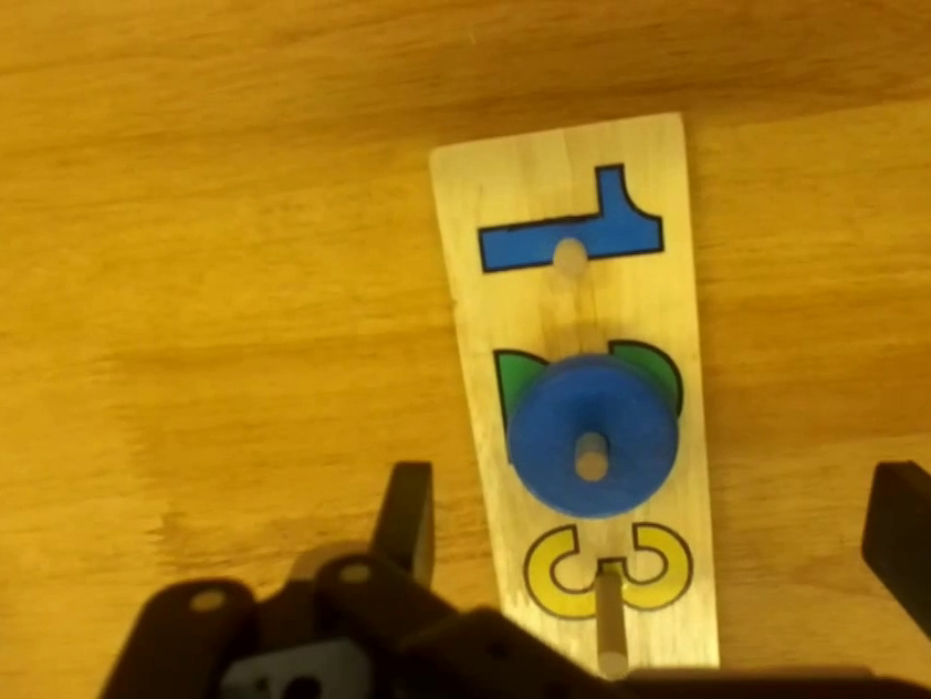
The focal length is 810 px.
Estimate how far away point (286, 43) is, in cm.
17.5
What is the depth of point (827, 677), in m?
0.097
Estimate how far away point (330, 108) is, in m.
0.179
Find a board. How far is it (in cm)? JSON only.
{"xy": [584, 186], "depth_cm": 17.3}
